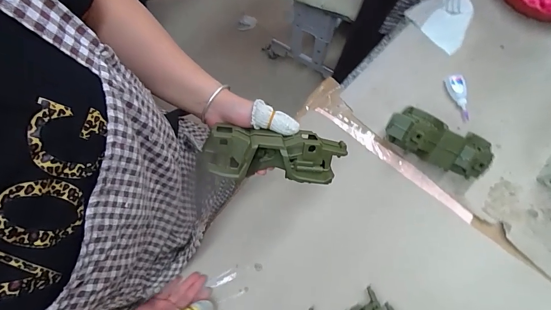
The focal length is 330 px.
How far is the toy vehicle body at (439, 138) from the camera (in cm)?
61.3
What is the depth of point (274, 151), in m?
0.411
